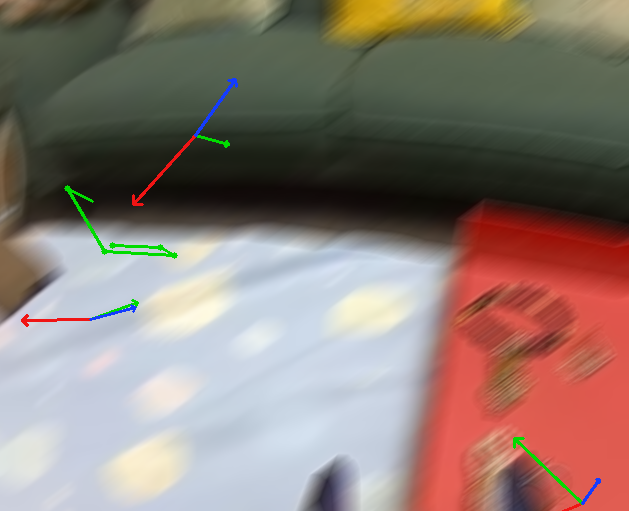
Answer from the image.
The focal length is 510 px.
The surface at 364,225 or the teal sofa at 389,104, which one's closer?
the teal sofa at 389,104
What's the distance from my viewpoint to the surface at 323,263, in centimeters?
39.8 cm
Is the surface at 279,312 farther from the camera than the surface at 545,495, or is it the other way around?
the surface at 279,312
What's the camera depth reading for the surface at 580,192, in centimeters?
83.6 cm
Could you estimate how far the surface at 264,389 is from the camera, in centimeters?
30.6 cm
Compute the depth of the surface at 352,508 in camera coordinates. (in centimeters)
23.8 cm
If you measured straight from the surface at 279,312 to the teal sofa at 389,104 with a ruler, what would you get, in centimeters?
58.6 cm
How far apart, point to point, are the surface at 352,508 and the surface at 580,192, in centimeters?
79.3 cm
